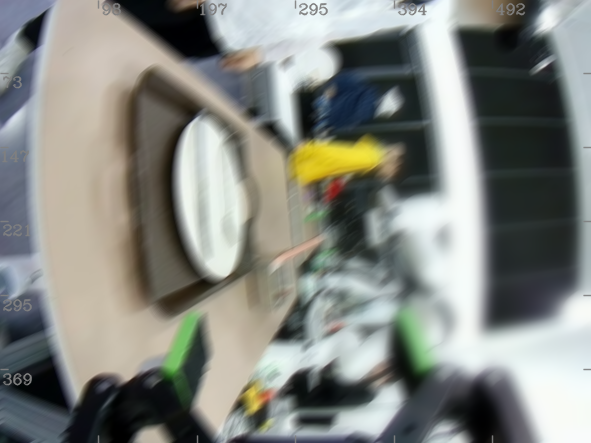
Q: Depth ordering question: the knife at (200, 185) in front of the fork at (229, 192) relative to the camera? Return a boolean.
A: True
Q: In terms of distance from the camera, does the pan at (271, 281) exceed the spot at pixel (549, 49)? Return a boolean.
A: False
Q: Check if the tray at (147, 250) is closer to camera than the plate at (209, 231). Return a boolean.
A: True
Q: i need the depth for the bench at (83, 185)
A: ~0.260 metres
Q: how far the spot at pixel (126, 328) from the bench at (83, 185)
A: ~0.149 metres
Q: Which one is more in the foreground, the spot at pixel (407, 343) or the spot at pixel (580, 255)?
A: The spot at pixel (407, 343)
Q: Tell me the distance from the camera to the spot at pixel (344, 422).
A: ~3.070 metres
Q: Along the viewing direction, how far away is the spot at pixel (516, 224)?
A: ~4.073 metres
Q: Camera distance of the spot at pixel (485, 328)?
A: ~4.268 metres
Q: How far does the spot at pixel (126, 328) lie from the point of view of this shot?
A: ~0.303 metres
